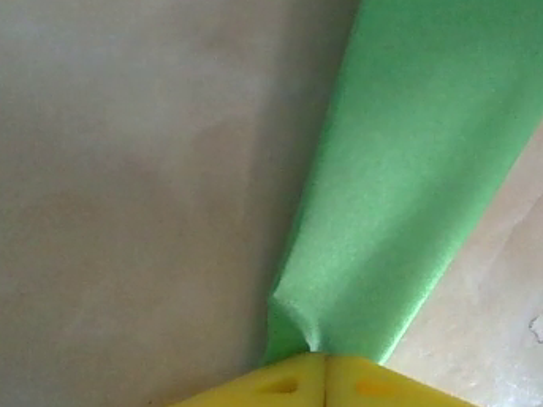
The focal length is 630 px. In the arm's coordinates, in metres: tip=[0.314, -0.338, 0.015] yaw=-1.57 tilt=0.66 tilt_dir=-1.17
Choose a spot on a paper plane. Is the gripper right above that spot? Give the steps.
Paper plane: pixel (489, 59)
Spot straight below the gripper: (319, 381)
Offset right in the picture ≈ 0.030 m
Offset up in the picture ≈ 0.048 m
Picture right, in the arm's axes = (cos(yaw), sin(yaw)) = (cos(-1.57), sin(-1.57)) = (0.001, -1.000)
Picture up, in the arm's axes = (-sin(yaw), cos(yaw)) = (1.000, 0.001)
Move = offset right × picture right + offset up × picture up = 0.030 × (0.001, -1.000) + 0.048 × (1.000, 0.001) = (0.048, -0.030) m
New position = tip + move = (0.314, -0.338) + (0.048, -0.030) = (0.362, -0.368) m
Distance to move = √(0.048² + (-0.030)²) = 0.057 m
Lined up (within 0.02 m)? 0.057 ≥ 0.02, so no
